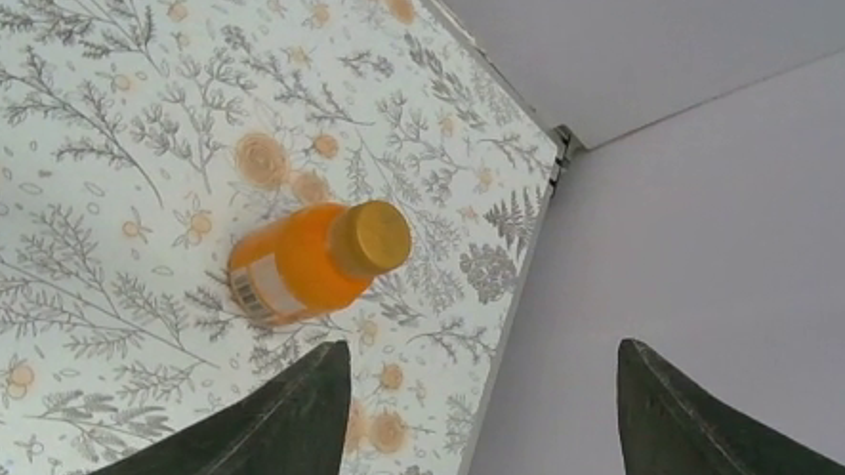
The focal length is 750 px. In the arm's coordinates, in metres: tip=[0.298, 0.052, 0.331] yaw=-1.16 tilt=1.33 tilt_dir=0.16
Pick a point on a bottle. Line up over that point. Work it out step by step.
Bottle: at (300, 269)
Where the gripper would land: (20, 459)
Error right in the image ≈ 0.101 m
Error up in the image ≈ 0.105 m
Image right, in the arm's axes = (cos(yaw), sin(yaw)) = (cos(-1.16), sin(-1.16)) = (0.399, -0.917)
Image up, in the arm's axes = (-sin(yaw), cos(yaw)) = (0.917, 0.399)
Move = error right × image right + error up × image up = 0.101 × (0.399, -0.917) + 0.105 × (0.917, 0.399) = (0.137, -0.051) m
Target = tip + move = (0.298, 0.052) + (0.137, -0.051) = (0.435, 0.001) m
Distance to move = √(0.137² + (-0.051)²) = 0.146 m
Already lined up (within 0.02 m)? 0.146 ≥ 0.02, so no
